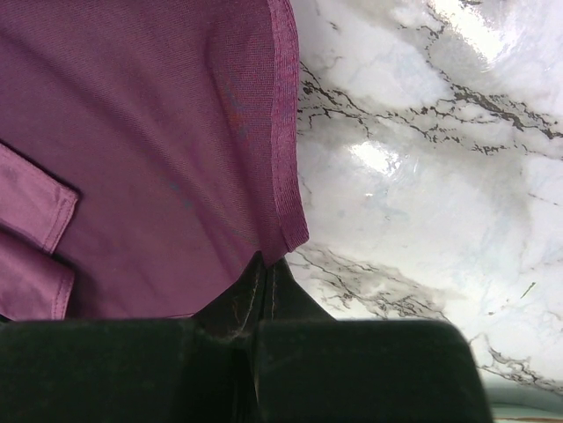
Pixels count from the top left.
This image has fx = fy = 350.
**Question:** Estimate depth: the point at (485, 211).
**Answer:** About 0.157 m

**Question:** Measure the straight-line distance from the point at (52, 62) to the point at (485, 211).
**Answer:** About 0.192 m

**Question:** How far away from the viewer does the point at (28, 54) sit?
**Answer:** About 0.132 m

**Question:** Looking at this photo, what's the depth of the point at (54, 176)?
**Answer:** About 0.170 m

